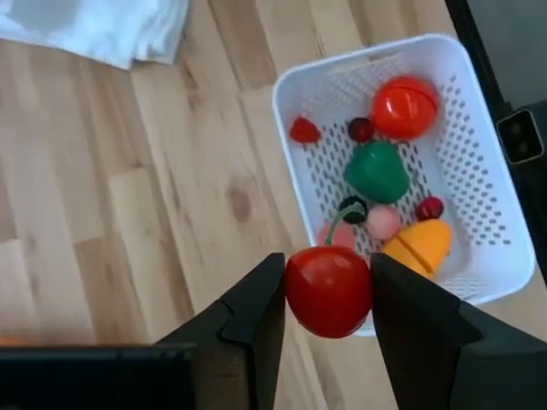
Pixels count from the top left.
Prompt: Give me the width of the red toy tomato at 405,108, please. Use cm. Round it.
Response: 5 cm.

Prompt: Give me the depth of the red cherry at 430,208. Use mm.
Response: 322 mm.

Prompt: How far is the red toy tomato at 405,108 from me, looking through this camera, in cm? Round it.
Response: 30 cm.

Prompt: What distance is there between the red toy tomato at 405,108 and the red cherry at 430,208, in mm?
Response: 89 mm.

